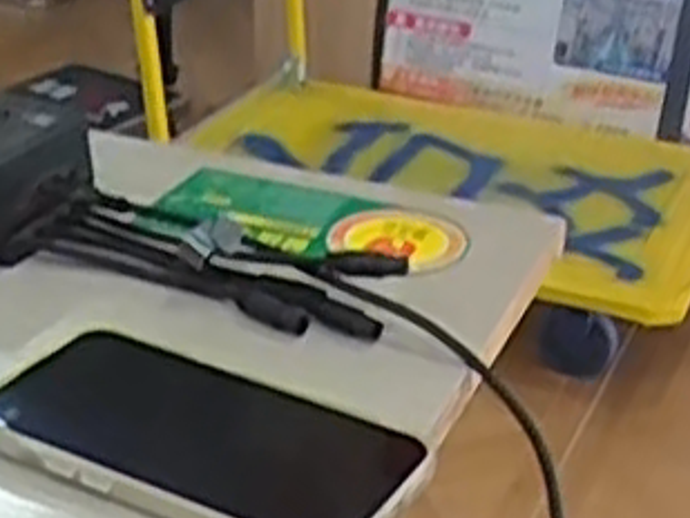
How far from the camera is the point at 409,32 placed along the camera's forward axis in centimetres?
255.5

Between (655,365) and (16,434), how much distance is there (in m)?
1.52

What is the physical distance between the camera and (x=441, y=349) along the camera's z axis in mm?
503

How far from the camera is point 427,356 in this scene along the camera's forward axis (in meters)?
0.50

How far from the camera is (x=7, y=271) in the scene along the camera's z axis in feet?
1.85

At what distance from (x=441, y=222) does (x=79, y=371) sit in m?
0.20

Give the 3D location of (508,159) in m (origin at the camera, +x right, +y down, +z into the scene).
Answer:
(0.247, -0.150, 2.038)

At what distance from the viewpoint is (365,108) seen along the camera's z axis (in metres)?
2.14

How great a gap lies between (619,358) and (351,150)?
561 millimetres

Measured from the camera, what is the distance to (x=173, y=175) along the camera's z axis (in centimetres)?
65.4

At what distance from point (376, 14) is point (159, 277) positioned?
7.050 ft

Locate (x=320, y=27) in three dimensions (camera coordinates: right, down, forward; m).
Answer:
(-0.045, -0.435, 2.581)

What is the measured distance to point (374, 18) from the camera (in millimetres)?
2669

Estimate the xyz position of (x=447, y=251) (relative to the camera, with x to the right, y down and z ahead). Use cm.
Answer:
(4.5, -0.3, 59.2)

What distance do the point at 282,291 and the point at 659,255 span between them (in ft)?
4.44

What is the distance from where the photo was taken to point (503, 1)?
242.9 cm

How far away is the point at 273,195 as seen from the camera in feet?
2.10
